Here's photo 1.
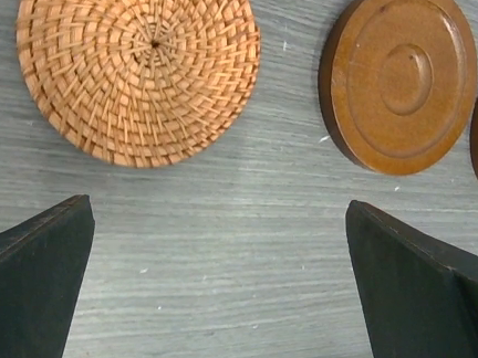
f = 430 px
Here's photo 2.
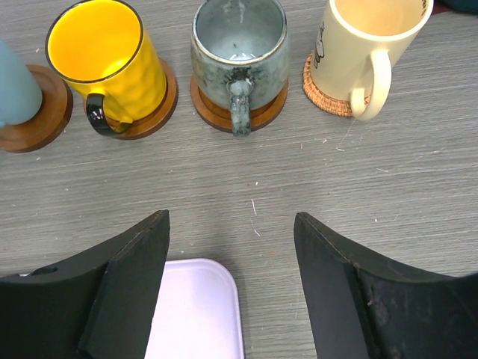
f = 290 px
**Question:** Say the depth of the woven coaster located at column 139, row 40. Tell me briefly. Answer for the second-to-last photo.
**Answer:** About 18.2 centimetres from the camera.

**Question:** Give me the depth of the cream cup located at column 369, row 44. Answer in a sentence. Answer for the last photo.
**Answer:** It's 23.1 centimetres away.

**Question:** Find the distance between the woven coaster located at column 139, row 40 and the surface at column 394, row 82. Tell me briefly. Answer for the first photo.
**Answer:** Just about 14.6 centimetres.

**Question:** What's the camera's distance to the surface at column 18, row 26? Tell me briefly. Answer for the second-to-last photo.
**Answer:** Close to 16.2 centimetres.

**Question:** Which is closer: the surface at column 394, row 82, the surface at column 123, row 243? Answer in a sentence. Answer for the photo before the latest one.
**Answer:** I'd say the surface at column 123, row 243.

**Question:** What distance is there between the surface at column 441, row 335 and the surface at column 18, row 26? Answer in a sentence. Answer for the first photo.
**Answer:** They're about 17.2 centimetres apart.

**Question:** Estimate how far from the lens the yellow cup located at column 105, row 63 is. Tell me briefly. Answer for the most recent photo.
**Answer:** About 32.3 centimetres.

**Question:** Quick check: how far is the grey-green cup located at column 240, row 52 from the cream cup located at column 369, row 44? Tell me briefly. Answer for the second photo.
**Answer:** About 14.1 centimetres.

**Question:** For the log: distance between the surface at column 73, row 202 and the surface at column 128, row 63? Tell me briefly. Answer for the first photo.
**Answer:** About 7.4 centimetres.

